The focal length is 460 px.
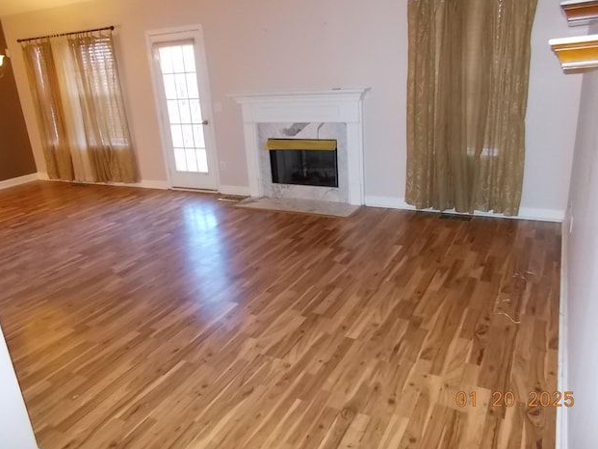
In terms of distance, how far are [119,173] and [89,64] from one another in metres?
1.58

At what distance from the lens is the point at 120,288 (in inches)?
137

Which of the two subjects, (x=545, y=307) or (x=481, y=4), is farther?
(x=481, y=4)

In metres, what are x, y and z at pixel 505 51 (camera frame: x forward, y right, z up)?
(3.93, 1.78, 1.49)

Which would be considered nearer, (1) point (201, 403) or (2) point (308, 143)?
(1) point (201, 403)

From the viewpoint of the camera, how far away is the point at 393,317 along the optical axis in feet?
9.30

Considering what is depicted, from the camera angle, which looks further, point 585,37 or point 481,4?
point 481,4

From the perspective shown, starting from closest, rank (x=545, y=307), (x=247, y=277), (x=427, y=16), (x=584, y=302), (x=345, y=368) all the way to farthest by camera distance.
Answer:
(x=584, y=302) → (x=345, y=368) → (x=545, y=307) → (x=247, y=277) → (x=427, y=16)

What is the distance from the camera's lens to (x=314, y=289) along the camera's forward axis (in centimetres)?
326

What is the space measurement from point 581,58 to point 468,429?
1513 mm

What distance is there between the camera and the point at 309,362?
2447 mm

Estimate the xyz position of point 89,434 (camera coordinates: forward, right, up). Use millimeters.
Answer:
(2042, -939, -937)

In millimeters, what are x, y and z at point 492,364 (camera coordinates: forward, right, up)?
(2330, 986, -713)

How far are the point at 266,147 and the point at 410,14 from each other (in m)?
2.18

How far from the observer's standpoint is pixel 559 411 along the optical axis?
1.98 m

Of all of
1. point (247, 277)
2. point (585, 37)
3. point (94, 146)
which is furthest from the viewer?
point (94, 146)

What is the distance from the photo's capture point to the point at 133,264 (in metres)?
3.92

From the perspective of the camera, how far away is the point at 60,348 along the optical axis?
8.97 feet

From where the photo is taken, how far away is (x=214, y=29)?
215 inches

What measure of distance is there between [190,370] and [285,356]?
1.69 ft

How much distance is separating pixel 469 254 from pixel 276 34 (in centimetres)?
322

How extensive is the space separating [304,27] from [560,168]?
2930 mm

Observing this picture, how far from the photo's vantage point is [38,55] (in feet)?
22.4
